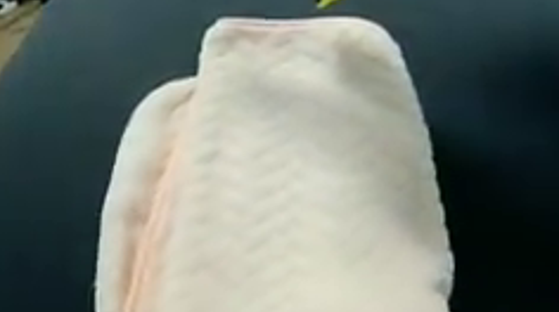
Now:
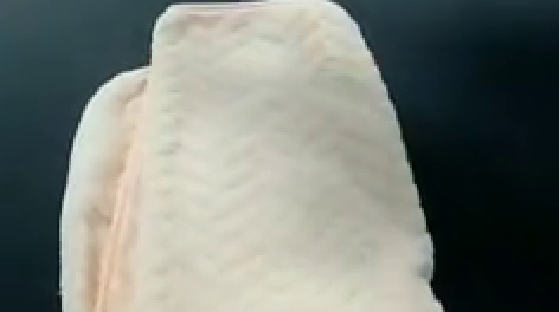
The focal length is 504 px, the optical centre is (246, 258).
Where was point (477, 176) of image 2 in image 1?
[506, 200]
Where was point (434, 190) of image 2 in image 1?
[461, 211]
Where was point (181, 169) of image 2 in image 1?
[218, 176]
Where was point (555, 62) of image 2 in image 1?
out of view
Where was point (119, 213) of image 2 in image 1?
[156, 214]
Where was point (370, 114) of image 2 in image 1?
[404, 135]
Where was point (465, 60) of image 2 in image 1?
[504, 86]
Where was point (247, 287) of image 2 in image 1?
[270, 291]
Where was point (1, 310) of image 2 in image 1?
[37, 297]
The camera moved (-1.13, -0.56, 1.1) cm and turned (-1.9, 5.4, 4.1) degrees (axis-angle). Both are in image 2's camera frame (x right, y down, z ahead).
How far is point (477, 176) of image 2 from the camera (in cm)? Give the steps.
Match in image 1: (506, 200)
Lens distortion: too large to triangulate
Estimated depth ≈ 29.8 cm
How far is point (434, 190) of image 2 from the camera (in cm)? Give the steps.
Match in image 1: (461, 211)
Lens distortion: too large to triangulate
Estimated depth ≈ 29.5 cm
